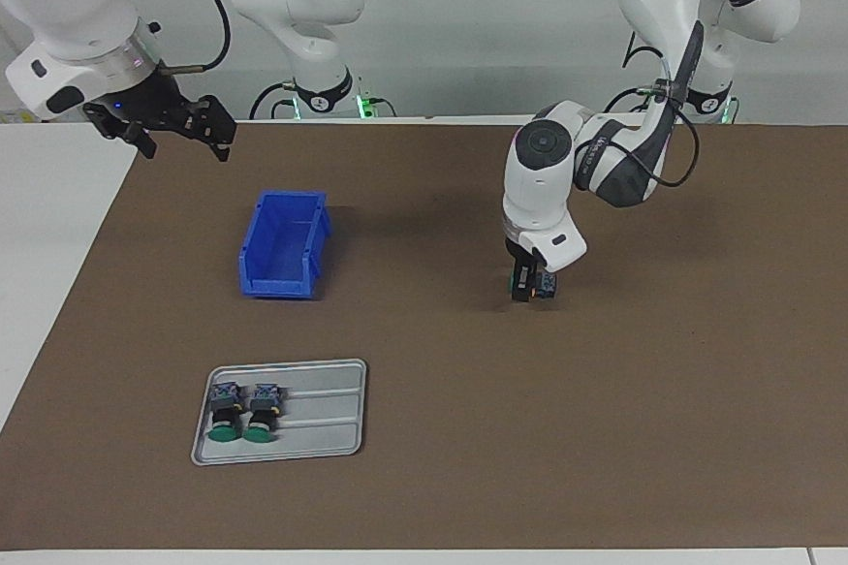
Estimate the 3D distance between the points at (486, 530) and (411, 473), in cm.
13.1
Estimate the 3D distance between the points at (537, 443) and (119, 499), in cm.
57.6
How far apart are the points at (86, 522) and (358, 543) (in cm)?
36.5
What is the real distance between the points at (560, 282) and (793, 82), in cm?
143.0
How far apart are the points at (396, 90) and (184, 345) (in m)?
1.207
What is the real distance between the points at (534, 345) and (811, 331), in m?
0.453
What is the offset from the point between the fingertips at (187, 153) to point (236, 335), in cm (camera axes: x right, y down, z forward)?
-3.1, 26.2, 20.3
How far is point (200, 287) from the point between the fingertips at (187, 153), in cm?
33.8
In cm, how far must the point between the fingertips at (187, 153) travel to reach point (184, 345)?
35.4
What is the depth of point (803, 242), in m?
1.075
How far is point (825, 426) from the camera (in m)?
0.882
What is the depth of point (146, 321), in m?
0.966
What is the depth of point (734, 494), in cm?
82.6
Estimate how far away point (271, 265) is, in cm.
102.6
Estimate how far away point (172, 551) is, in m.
0.776
